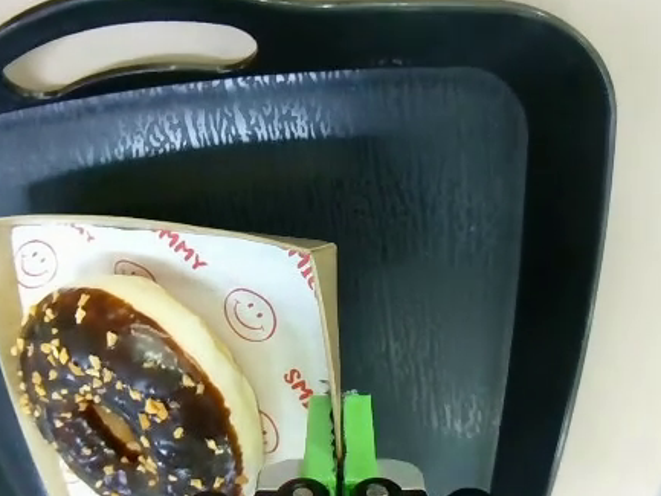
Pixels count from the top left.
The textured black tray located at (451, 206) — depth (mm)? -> 178 mm
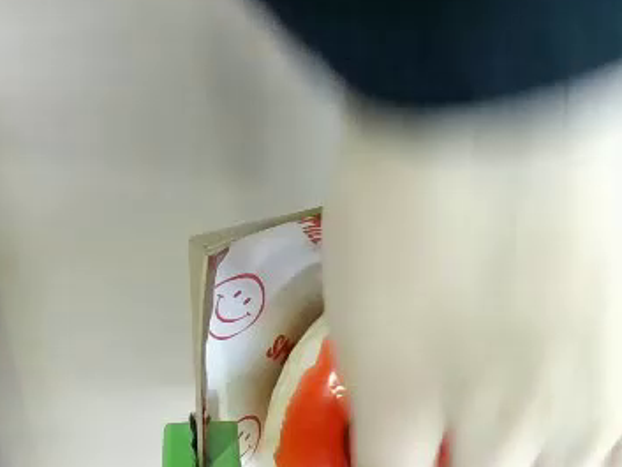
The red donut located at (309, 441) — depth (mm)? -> 163 mm
